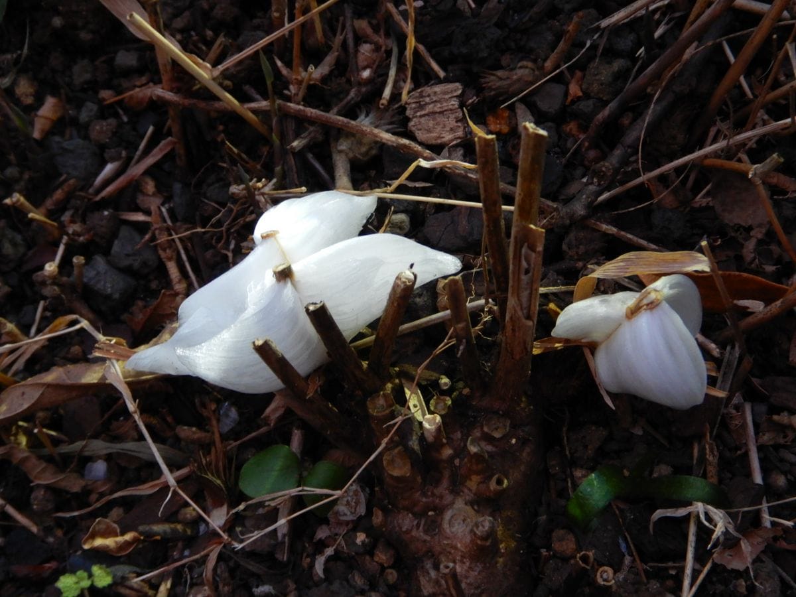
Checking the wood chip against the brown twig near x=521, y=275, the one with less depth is the brown twig.
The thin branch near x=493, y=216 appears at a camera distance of 8 inches.
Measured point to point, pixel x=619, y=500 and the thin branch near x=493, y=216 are 3 inches apart.
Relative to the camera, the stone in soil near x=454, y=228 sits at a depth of 10 inches.
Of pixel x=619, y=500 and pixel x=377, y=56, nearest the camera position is pixel x=619, y=500.
